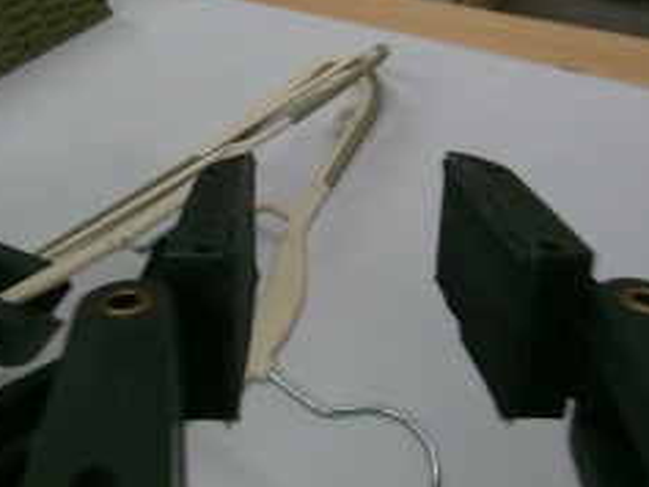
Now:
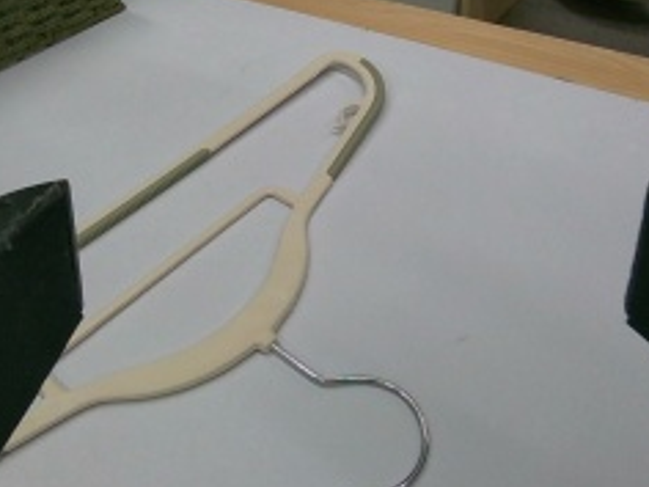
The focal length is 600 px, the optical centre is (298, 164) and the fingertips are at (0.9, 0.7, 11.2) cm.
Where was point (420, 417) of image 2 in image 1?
[429, 448]
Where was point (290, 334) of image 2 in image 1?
[288, 360]
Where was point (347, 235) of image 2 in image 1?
[347, 248]
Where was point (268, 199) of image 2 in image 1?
[262, 212]
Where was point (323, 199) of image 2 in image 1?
[320, 210]
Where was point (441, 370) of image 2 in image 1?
[450, 395]
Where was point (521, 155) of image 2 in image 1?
[527, 154]
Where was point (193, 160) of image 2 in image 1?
[184, 173]
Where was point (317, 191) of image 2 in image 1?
[314, 201]
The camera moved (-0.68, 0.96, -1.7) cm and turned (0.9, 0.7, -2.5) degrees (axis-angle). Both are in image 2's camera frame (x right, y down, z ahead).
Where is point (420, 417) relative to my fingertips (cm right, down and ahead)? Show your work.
In image 1: (429, 448)
Lens distortion: small
With the camera's turn undone = (429, 448) rotated by (-0.9, -0.7, 2.5) degrees = (410, 464)
Shift in y = 464 - 417 = 47 px
Pixels from centre = 464 - 164 = 300 px
Depth = (focal length * move down - pixels from centre * move ahead) / shift = (600 * 0.96 - 300 * (-1.7)) / 47 = (576 - (-510)) / 47 = 1086 / 47 = 23.1 cm
Right of the camera = (x - centre x) * depth / focal length = (420 - 298) * 23.1 / 600 = 4.7 cm
Down from the camera = (y - centre y) * depth / focal length = (417 - 164) * 23.1 / 600 = 9.7 cm
Offset = (right, down, depth) - fingertips = (4.7, 9.7, 23.1) - (0.9, 0.7, 11.2) = (3.8, 9.0, 11.9) cm
Between the fingers? no
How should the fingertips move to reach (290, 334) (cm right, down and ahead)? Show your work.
In image 1: (288, 360)
Lens distortion: small
With the camera's turn undone = (288, 360) rotated by (-0.9, -0.7, 2.5) degrees = (272, 370)
Shift in y = 370 - 334 = 36 px
Pixels from centre = 370 - 164 = 206 px
Depth = (focal length * move down - pixels from centre * move ahead) / shift = (600 * 0.96 - 206 * (-1.7)) / 36 = (576 - (-350.2)) / 36 = 926.2 / 36 = 25.7 cm
Right of the camera = (x - centre x) * depth / focal length = (290 - 298) * 25.7 / 600 = -0.3 cm
Down from the camera = (y - centre y) * depth / focal length = (334 - 164) * 25.7 / 600 = 7.3 cm
Offset = (right, down, depth) - fingertips = (-0.3, 7.3, 25.7) - (0.9, 0.7, 11.2) = (-1.2, 6.6, 14.5) cm
Between the fingers? no
